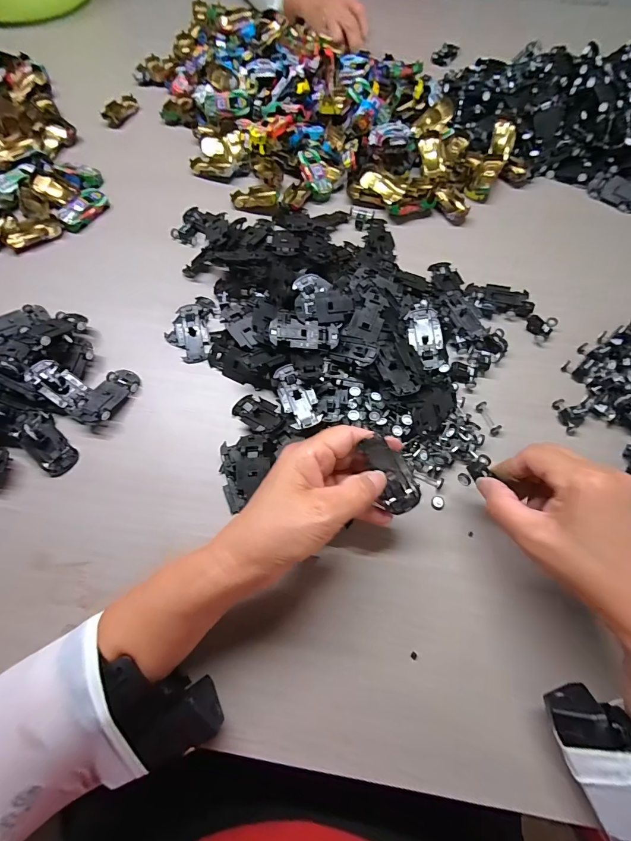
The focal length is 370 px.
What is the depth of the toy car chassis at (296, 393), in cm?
33.4
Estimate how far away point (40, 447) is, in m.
0.325
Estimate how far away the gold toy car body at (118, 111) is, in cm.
54.2
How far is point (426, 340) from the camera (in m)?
0.359
